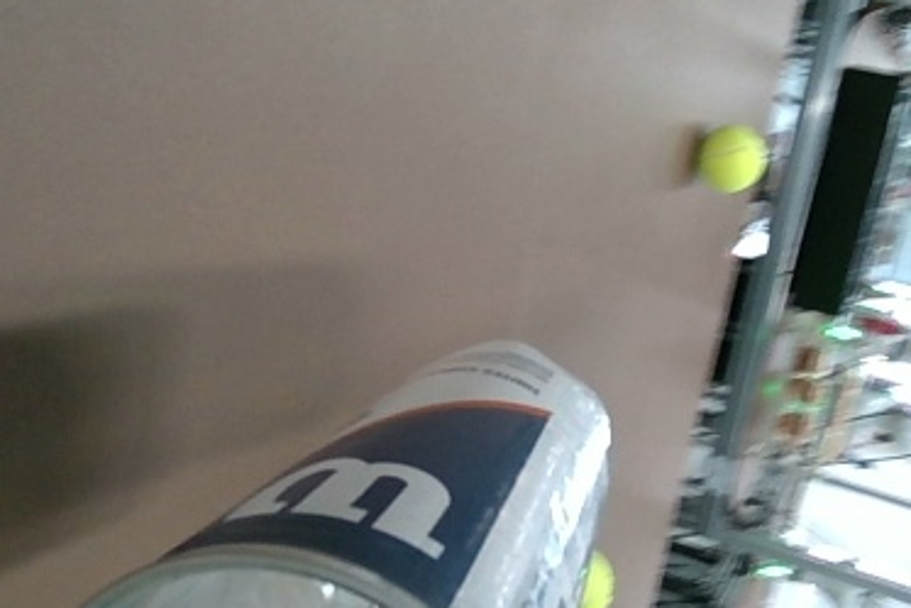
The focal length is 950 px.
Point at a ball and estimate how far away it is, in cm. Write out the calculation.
Pixel: (733, 155)
Endpoints: (697, 158), (765, 158)
Span in the image = 765 - 697 = 68 px
Actual span ~ 6.8 cm
Distance = focal length * actual span / span in the image = 950 * 6.8 / 68 = 95.0 cm
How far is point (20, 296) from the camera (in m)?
0.27
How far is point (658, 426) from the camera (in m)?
1.18
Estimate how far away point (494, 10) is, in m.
0.48
